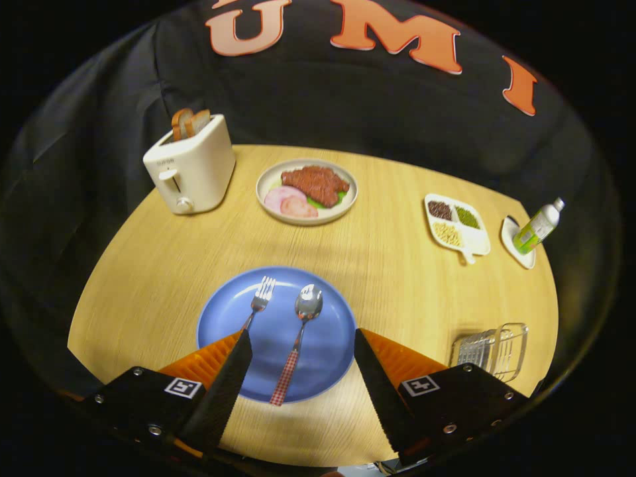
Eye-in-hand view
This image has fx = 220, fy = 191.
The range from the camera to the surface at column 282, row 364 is 22.7 centimetres.
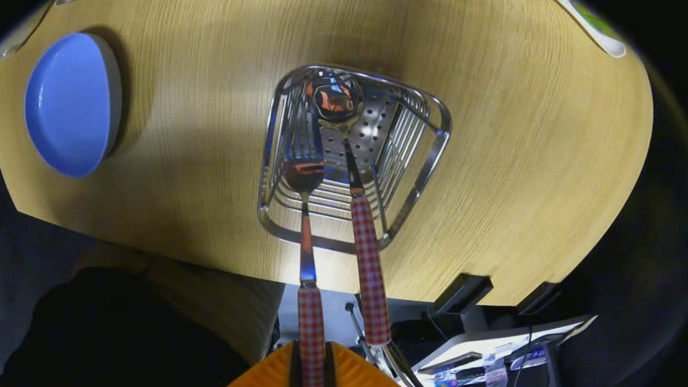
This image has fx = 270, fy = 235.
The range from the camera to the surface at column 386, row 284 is 31.9 centimetres.
